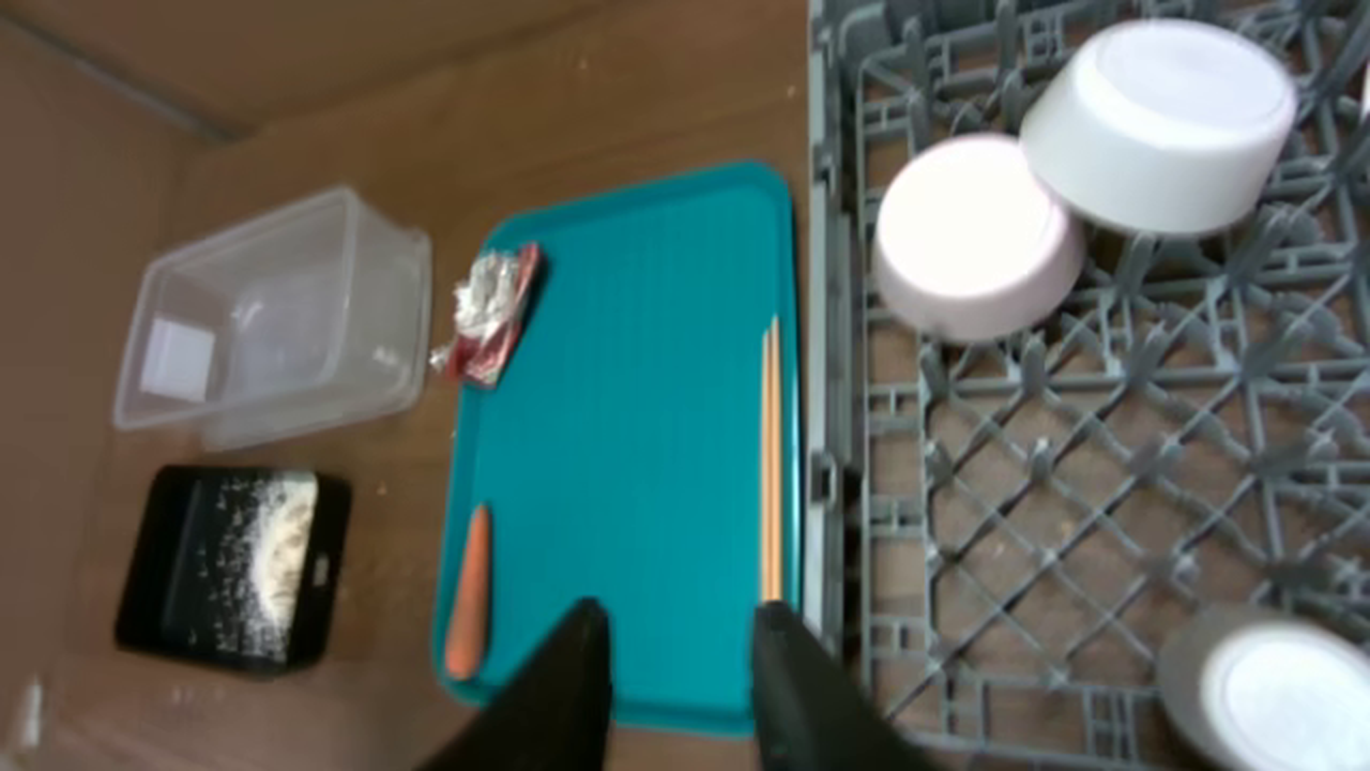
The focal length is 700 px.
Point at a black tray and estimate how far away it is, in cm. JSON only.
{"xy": [178, 609], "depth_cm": 72.2}
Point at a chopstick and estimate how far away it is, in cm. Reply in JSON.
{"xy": [773, 557], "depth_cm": 46.2}
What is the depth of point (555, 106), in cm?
67.6
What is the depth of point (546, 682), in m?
0.068
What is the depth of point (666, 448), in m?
0.522
